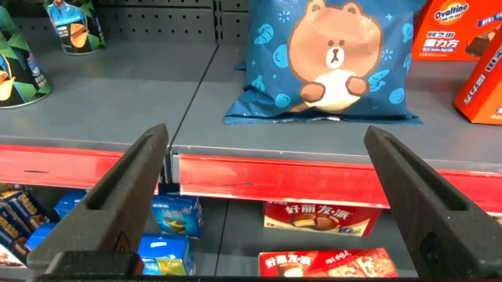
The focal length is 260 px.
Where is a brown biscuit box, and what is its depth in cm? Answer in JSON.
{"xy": [328, 218], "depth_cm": 62.0}
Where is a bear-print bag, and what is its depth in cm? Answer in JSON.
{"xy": [328, 59], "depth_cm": 24.6}
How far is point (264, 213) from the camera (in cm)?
64.1
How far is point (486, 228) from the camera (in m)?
0.070
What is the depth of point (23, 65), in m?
0.296
